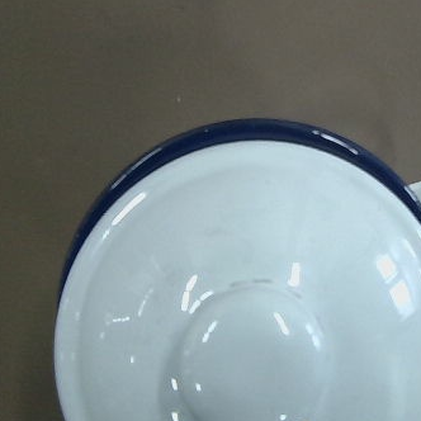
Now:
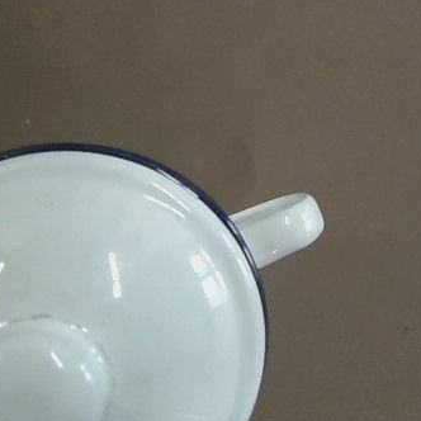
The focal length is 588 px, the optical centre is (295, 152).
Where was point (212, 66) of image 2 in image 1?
[355, 47]
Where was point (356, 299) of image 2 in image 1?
out of view
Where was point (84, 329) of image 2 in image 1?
[296, 299]
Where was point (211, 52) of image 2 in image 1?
[354, 33]
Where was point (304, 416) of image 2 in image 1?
out of view
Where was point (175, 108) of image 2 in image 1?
[319, 89]
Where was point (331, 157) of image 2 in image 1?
out of view
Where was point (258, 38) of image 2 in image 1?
[401, 19]
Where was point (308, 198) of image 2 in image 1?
out of view
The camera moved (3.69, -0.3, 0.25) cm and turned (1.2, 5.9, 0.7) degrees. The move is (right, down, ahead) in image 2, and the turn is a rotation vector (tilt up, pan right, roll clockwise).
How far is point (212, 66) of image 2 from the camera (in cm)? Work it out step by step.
Match in image 1: (355, 47)
Lens distortion: small
With the camera's turn undone = (355, 47) rotated by (-1.2, -5.9, -0.7) degrees = (293, 60)
Disparity in x = 293 − 212 = 81 px
Pixels from centre = 293 − 295 = -2 px
Depth = (focal length × move right − pixels from centre × move ahead) ÷ disparity = (588 × 3.69 − (-2) × 0.25) ÷ 81 = (2169.72 − (-0.5)) ÷ 81 = 2170.22 ÷ 81 = 26.8 cm
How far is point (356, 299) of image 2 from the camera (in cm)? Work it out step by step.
Match in image 1: out of view, so can't triangulate
Depth by eye ≈ 28.0 cm
